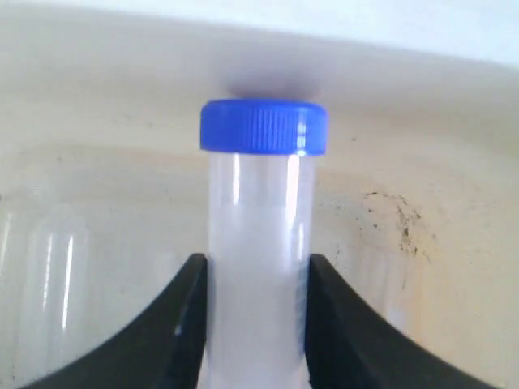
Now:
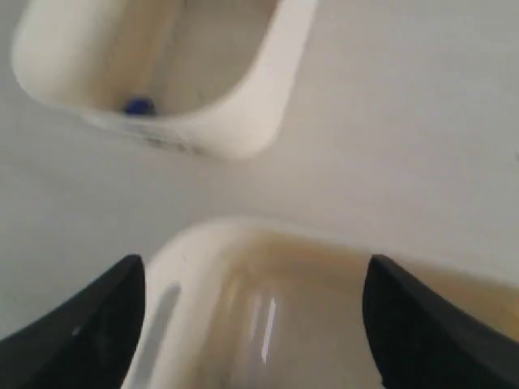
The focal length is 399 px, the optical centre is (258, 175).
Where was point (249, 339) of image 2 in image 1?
[33, 313]
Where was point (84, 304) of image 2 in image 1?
on the gripper
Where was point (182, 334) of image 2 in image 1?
out of view
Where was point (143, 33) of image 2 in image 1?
out of view
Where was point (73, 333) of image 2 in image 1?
on the gripper
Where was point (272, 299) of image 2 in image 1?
[64, 248]
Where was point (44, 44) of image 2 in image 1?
out of view
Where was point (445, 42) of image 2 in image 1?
out of view
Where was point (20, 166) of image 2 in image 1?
out of view
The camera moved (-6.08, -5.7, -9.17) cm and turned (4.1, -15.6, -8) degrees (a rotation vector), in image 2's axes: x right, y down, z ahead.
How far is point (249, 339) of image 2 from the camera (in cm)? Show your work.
Match in image 1: (33, 313)
Lens distortion: small
Without the rotation = (33, 313) rotated by (-4.1, 15.6, 8) degrees = (139, 306)
Parallax in x = 139 - 249 = -110 px
Pixels from centre = 139 - 258 = -119 px
Depth = (focal length · move right - pixels from centre · move ahead) / parallax = (399 · (-6.08) - (-119) · (-9.17)) / (-110) = (-2425.92 - 1091.23) / (-110) = -3517.15 / (-110) = 32.0 cm
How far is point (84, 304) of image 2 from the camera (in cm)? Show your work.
Match in image 1: it moves with the camera, so can't triangulate
Estimated depth ≈ 8.7 cm
